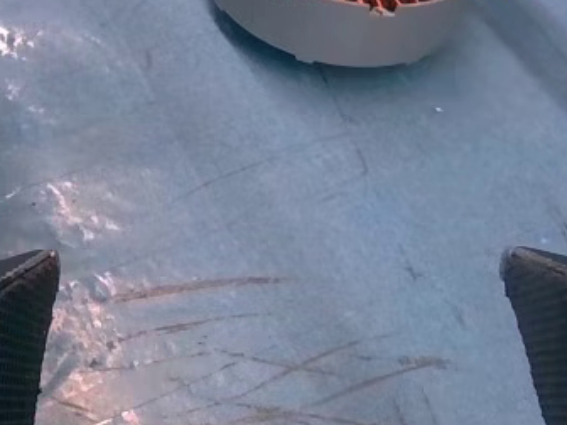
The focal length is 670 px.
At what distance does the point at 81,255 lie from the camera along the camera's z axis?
0.558ft

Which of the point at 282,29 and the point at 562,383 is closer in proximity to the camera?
the point at 562,383

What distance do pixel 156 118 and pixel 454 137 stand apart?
93mm

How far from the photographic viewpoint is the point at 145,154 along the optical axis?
0.621ft

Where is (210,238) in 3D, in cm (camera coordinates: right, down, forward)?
(-2.0, 0.7, 17.9)

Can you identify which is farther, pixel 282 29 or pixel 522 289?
pixel 282 29

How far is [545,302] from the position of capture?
0.323ft

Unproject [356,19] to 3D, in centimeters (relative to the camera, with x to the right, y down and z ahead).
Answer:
(2.1, -5.7, 19.9)

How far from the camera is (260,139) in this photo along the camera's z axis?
199 millimetres

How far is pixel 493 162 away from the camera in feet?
0.70

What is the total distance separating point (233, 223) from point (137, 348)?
0.04 meters

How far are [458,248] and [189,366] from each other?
0.272 ft

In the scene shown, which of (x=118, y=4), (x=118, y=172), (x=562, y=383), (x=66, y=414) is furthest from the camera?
(x=118, y=4)

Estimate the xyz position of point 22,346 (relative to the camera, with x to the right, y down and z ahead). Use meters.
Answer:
(-0.035, 0.018, 0.085)

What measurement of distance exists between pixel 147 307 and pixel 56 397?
0.03 metres

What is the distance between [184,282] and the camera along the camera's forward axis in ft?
0.56

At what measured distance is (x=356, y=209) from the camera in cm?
19.3

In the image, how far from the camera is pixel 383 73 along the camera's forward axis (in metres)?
0.22

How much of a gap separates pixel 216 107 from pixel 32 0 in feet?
0.25

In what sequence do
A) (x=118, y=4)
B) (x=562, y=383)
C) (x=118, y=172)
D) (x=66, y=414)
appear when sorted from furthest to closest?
(x=118, y=4), (x=118, y=172), (x=66, y=414), (x=562, y=383)

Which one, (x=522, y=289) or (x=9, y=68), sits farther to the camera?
(x=9, y=68)

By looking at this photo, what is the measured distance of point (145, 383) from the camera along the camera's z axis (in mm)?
157

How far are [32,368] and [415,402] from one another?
10.5 centimetres
